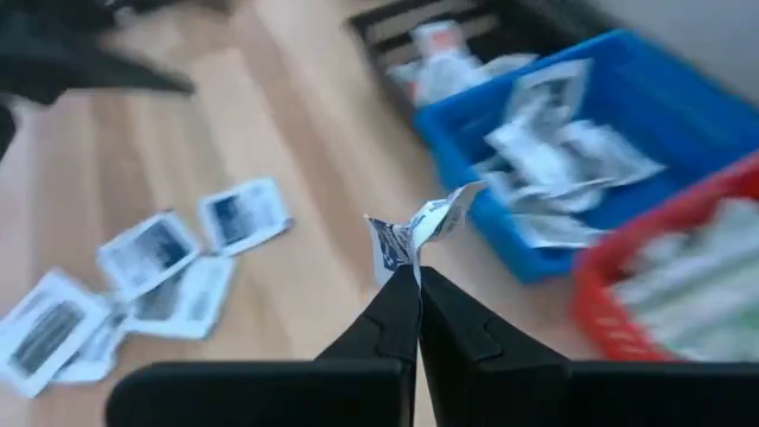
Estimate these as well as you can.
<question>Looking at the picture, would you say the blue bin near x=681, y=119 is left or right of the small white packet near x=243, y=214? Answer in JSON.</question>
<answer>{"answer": "right"}</answer>
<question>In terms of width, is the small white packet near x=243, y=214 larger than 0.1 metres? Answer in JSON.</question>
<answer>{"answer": false}</answer>
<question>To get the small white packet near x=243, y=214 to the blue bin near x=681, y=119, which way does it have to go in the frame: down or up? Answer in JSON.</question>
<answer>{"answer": "up"}</answer>
